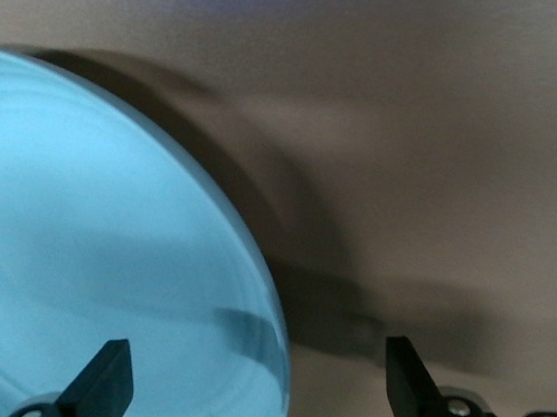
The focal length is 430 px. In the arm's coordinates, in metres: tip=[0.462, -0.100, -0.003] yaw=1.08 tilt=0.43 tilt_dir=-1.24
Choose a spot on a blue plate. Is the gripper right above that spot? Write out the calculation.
Blue plate: pixel (74, 252)
Going straight down, the gripper lands at: (260, 343)
Error right in the picture ≈ -0.082 m
Error up in the picture ≈ 0.026 m
Picture right, in the arm's axes = (cos(yaw), sin(yaw)) = (cos(1.08), sin(1.08)) = (0.471, 0.882)
Picture up, in the arm's axes = (-sin(yaw), cos(yaw)) = (-0.882, 0.471)
Move = error right × picture right + error up × picture up = -0.082 × (0.471, 0.882) + 0.026 × (-0.882, 0.471) = (-0.062, -0.060) m
Goal = tip + move = (0.462, -0.100) + (-0.062, -0.060) = (0.400, -0.160) m
Length of the move = √((-0.062)² + (-0.060)²) = 0.086 m
Lined up (within 0.02 m)? 0.086 ≥ 0.02, so no
